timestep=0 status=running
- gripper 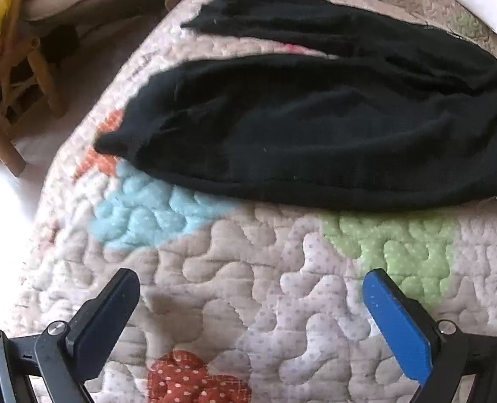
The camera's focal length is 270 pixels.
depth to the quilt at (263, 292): 120 millimeters.
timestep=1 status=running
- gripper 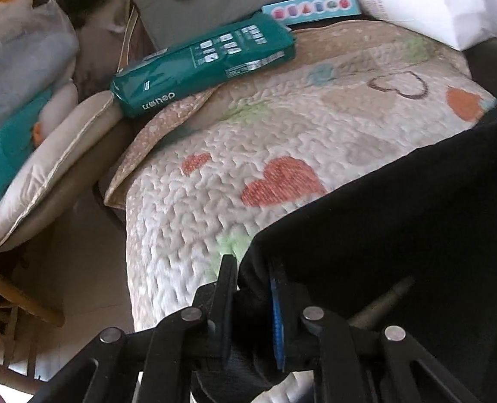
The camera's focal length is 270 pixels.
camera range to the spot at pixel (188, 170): 359 millimeters.
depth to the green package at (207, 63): 393 millimeters.
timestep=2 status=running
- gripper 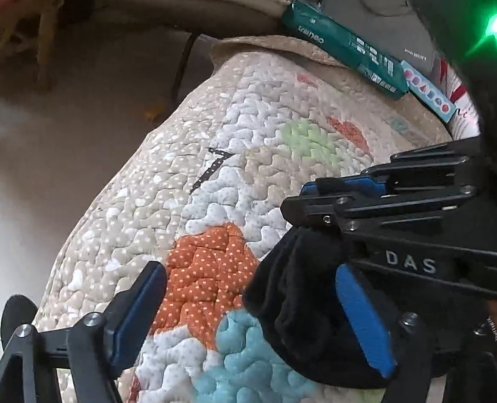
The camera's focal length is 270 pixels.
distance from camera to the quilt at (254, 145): 273 millimeters.
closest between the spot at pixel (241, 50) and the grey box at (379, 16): The spot at pixel (241, 50).
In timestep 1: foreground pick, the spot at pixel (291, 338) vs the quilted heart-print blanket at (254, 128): The spot at pixel (291, 338).
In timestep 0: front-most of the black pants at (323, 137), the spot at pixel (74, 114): The black pants at (323, 137).
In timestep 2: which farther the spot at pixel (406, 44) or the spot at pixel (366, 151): The spot at pixel (406, 44).
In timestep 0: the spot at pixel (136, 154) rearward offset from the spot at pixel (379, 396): 49 millimeters.
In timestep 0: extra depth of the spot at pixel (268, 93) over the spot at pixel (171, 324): 78 millimeters.
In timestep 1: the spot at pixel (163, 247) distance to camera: 295 millimeters.
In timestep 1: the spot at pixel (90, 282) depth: 708 millimeters.
